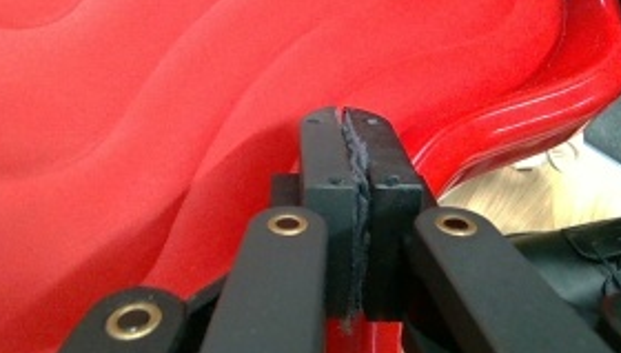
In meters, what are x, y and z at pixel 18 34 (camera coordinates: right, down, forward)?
(-0.054, -0.026, 0.085)

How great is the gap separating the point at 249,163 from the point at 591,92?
0.335 ft

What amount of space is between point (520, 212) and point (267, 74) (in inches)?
17.54

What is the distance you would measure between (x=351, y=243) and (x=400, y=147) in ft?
0.071

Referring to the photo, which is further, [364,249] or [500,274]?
[364,249]

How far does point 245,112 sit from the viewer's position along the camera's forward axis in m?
0.109

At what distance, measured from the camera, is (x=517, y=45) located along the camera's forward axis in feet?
0.520

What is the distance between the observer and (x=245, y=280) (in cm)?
6.2

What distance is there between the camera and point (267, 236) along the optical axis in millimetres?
70

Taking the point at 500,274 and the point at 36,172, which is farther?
the point at 36,172

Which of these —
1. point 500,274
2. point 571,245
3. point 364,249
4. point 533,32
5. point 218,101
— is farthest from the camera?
point 571,245

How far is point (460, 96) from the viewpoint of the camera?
0.469ft

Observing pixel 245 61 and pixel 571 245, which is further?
pixel 571 245

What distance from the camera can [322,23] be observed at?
0.122 m

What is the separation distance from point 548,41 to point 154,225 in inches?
5.72

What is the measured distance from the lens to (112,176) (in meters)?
0.093

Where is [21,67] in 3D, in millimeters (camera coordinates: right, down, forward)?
(-53, -20, 85)

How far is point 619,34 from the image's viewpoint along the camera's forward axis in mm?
155

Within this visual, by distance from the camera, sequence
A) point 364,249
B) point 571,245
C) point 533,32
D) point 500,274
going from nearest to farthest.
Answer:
point 500,274 < point 364,249 < point 533,32 < point 571,245

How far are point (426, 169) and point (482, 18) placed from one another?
0.074m

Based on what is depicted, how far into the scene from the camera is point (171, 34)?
0.101 metres

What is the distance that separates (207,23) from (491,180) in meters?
0.456

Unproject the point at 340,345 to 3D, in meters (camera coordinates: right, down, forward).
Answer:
(0.005, 0.031, 0.090)
